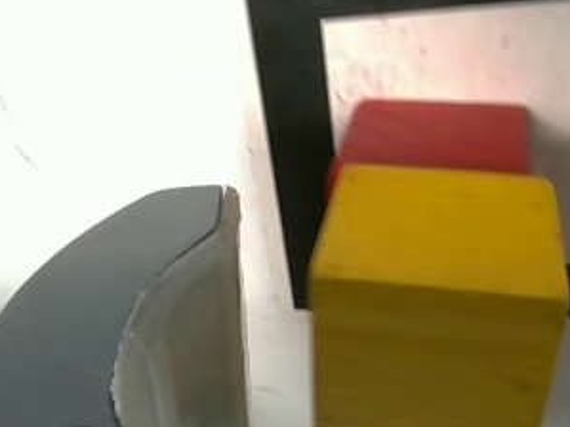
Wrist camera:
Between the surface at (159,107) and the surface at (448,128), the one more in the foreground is the surface at (448,128).
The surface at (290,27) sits 0.186 m from the camera.
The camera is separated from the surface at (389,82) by 0.188 m.
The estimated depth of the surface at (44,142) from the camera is 0.218 m.
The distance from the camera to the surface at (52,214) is 0.232 m.
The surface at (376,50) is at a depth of 0.185 m.
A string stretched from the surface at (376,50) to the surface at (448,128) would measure 0.027 m.
